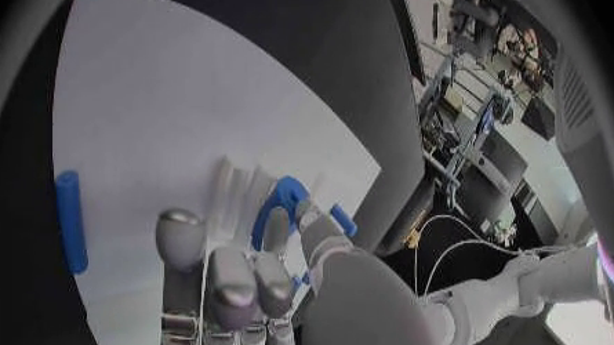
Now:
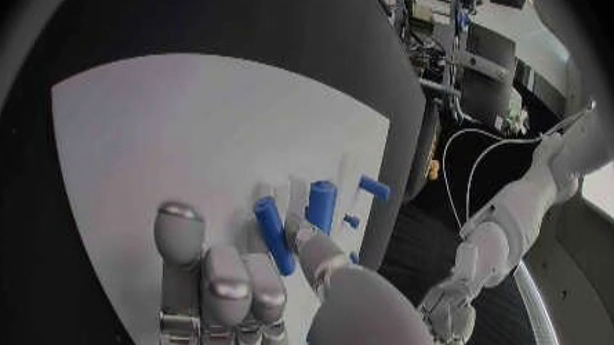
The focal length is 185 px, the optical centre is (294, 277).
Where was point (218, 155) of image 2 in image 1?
[196, 114]
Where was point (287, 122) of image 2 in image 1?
[273, 117]
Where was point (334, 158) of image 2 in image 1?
[311, 174]
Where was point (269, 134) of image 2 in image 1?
[252, 119]
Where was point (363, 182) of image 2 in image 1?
[334, 211]
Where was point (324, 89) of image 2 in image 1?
[322, 106]
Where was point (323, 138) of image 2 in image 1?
[305, 150]
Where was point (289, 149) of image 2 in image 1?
[267, 143]
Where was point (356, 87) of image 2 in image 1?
[356, 122]
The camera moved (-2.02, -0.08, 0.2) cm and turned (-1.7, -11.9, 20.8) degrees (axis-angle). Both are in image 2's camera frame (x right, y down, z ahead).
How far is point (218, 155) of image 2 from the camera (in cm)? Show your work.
In image 1: (196, 114)
Lens distortion: too large to triangulate
Depth by eye ≈ 9.5 cm
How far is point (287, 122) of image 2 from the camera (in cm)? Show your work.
In image 1: (273, 117)
Lens distortion: too large to triangulate
Depth by eye ≈ 11.9 cm
